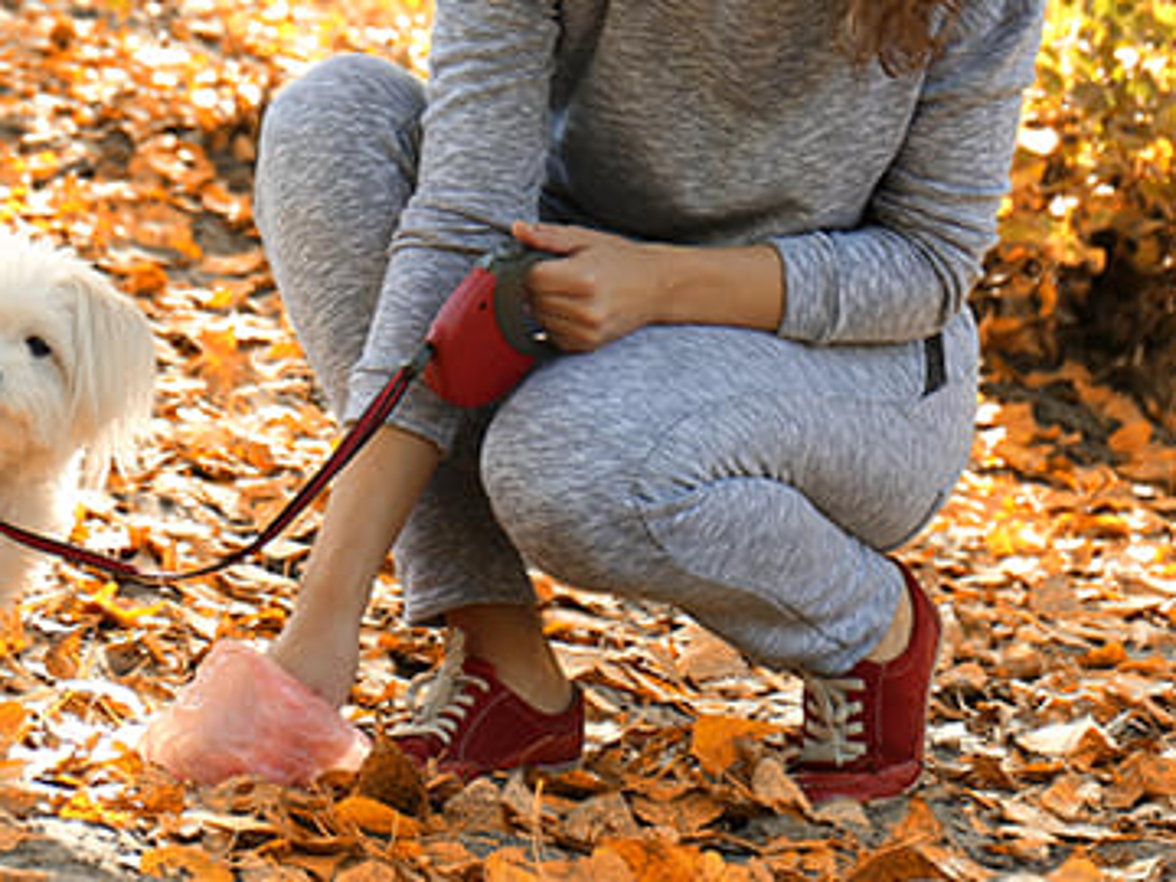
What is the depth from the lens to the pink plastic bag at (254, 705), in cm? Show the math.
Edge pixels: (139, 743), (370, 742)
Physical size across the line of sight ≈ 24.6 cm
Apparent size = √((370 - 139)² + (743 - 742)²) = 231 px
Focal length ≈ 2260 px
Depth = focal length × physical size / apparent size = 2260 × 24.6 / 231 = 240.7 cm
